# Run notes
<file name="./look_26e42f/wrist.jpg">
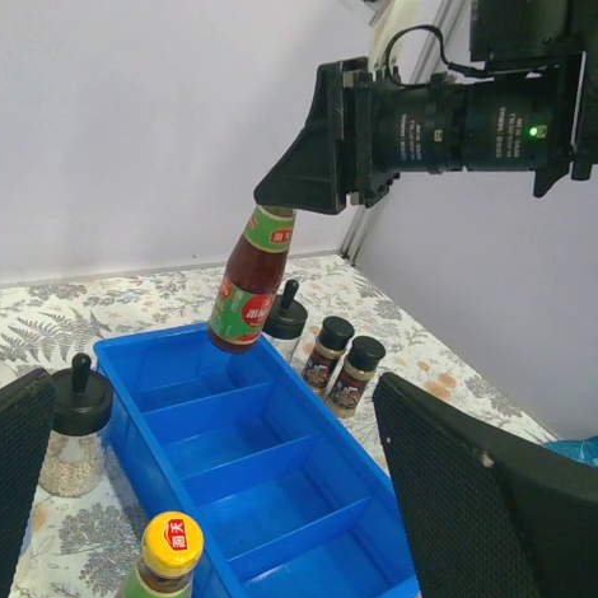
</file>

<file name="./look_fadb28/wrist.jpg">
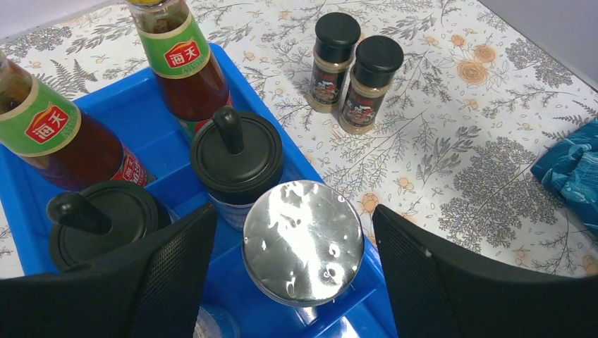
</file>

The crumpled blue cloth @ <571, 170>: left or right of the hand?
Right.
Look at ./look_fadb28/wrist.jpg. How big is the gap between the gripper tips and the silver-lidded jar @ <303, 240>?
0.019m.
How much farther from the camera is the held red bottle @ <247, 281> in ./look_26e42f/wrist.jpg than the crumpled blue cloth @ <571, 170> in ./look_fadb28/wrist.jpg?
0.176m.
